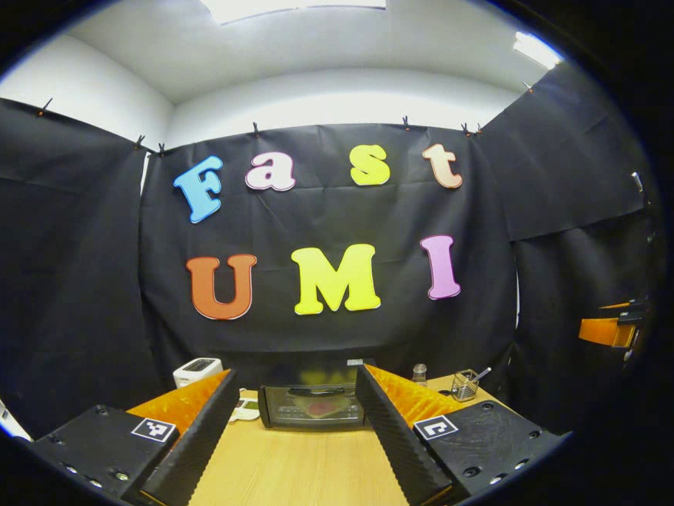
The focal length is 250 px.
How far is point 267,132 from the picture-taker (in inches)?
40.55

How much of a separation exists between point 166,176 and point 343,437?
4.516 feet

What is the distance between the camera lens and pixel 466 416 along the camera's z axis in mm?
66

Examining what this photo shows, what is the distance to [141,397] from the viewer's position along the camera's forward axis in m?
0.58

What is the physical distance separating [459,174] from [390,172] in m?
0.34

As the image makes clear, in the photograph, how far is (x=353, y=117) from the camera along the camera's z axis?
1.20 m

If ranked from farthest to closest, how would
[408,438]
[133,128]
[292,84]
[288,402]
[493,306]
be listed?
[292,84]
[133,128]
[493,306]
[288,402]
[408,438]

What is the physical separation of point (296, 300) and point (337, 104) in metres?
1.29

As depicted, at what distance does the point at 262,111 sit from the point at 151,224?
3.790 ft

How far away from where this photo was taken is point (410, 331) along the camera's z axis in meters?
0.88

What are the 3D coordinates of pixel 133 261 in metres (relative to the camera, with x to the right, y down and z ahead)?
(-0.812, 0.029, 0.738)

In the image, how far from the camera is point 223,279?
893mm

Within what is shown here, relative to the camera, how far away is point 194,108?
55.57 inches

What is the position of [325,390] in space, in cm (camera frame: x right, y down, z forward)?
(-1.5, 35.6, 48.3)

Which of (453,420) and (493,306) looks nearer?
(453,420)

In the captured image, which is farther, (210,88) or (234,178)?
(210,88)

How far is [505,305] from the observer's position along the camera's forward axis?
34.10 inches

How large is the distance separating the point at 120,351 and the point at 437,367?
1.27m

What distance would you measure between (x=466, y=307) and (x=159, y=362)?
1345mm

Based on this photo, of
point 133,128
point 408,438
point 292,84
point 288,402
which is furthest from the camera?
point 292,84

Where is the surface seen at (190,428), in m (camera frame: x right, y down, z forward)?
(-0.054, 0.079, 0.059)

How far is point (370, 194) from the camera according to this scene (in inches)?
39.15

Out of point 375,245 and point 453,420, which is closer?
point 453,420
